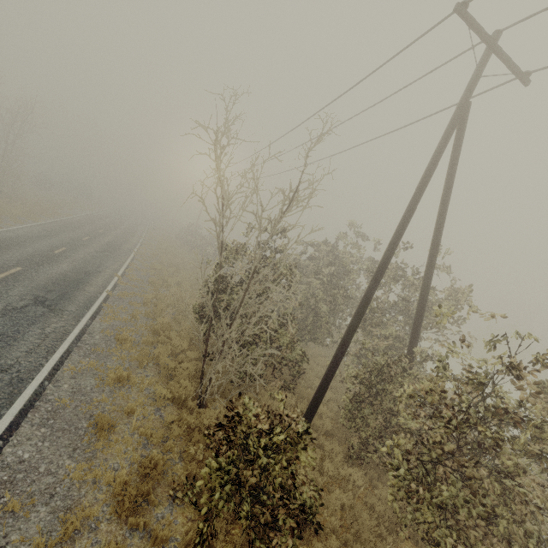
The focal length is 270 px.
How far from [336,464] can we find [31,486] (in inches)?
271

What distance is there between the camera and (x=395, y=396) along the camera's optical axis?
7805 mm

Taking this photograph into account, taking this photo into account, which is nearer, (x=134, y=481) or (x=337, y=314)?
(x=134, y=481)

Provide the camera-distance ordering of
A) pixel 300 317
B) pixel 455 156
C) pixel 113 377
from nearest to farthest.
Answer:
pixel 455 156 < pixel 113 377 < pixel 300 317

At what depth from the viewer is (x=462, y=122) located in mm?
7066

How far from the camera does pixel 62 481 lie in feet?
16.8

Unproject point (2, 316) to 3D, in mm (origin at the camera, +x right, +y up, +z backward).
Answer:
(-8685, -1358, -8781)

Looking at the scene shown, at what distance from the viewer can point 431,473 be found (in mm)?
5863

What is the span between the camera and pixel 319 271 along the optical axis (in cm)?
1528

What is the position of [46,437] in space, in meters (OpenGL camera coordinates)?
(-4.83, -3.46, -5.82)

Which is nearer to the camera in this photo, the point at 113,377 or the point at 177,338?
the point at 113,377

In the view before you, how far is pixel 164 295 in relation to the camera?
15.7 meters

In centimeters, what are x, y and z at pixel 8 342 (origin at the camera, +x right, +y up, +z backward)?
(-753, -196, -778)

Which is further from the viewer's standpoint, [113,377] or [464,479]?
[113,377]

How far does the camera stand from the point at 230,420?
4.82 meters

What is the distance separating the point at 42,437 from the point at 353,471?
7824mm

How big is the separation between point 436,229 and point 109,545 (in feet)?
31.8

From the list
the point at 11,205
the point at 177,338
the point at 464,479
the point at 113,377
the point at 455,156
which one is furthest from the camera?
the point at 11,205

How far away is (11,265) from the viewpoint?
12609 mm

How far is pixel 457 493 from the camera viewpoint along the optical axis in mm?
4863

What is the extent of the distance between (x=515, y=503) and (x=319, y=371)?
29.1ft

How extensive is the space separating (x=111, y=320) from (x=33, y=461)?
665 centimetres
